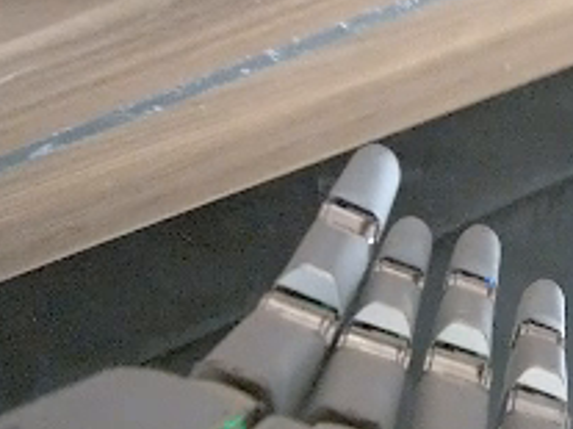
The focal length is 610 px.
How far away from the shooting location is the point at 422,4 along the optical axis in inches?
11.76

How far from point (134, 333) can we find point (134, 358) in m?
0.022

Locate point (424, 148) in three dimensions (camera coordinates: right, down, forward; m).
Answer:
(0.122, -0.057, 0.565)

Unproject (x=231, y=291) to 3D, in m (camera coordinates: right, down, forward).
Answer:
(-0.046, 0.068, 0.627)

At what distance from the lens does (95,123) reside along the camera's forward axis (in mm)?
336

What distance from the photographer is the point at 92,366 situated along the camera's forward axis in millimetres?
667

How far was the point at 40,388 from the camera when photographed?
0.685 meters

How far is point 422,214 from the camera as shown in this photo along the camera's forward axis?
1.859 ft

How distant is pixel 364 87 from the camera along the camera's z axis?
398mm

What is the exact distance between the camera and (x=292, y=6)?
269 millimetres

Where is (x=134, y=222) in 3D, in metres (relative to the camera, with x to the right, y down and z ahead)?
(-0.112, 0.011, 0.585)

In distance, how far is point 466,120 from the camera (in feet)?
1.809

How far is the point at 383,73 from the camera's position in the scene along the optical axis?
0.381 m

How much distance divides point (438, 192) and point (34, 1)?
0.390 metres

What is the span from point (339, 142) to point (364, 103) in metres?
0.092
